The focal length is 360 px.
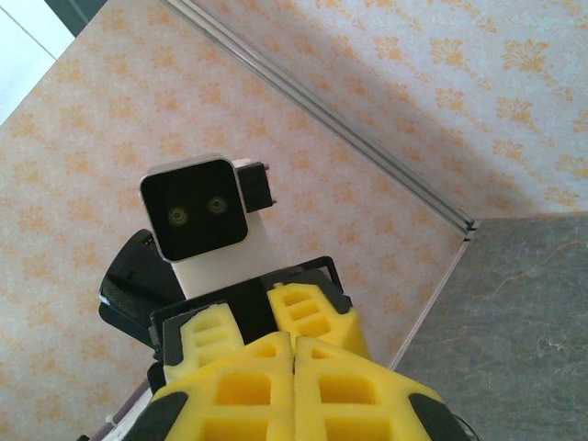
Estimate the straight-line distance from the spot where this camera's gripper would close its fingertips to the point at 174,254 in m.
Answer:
0.091

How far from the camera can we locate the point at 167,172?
0.152m

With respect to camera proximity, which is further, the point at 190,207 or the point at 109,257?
the point at 109,257

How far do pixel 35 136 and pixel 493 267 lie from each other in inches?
36.80

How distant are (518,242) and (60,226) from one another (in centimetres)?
89.0

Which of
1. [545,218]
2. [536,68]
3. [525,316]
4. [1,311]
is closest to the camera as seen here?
[536,68]

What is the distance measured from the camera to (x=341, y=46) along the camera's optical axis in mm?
595

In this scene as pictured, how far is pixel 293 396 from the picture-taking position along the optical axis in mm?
63

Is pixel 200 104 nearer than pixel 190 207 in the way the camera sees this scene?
No

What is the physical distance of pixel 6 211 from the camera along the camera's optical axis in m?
0.704

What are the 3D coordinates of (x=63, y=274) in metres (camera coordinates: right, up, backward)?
(-0.472, -0.115, -0.719)

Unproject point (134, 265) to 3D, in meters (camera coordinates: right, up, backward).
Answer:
(-0.112, -0.033, -0.246)

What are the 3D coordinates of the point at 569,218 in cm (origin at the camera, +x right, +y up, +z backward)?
(45.1, -0.1, -59.1)

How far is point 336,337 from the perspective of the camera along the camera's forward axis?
0.368 feet

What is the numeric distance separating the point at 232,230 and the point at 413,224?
76.1cm

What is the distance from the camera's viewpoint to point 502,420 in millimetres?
476

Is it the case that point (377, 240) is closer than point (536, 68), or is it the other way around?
point (536, 68)

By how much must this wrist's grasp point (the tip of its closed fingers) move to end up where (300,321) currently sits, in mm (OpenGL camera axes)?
(1, -1, -32)

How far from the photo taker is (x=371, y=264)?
2.757 ft

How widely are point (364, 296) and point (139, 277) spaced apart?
662 millimetres

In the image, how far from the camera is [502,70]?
0.444m

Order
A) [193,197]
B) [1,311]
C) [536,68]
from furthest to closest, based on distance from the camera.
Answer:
[1,311] > [536,68] > [193,197]

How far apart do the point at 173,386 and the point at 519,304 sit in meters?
0.638

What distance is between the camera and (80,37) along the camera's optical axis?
0.737 m

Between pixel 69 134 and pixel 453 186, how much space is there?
0.814m

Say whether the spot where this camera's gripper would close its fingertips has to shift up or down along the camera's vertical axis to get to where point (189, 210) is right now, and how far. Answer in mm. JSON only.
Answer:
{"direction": "up", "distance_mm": 38}

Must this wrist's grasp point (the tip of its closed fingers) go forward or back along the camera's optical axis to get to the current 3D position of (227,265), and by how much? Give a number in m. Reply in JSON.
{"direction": "forward", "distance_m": 0.078}
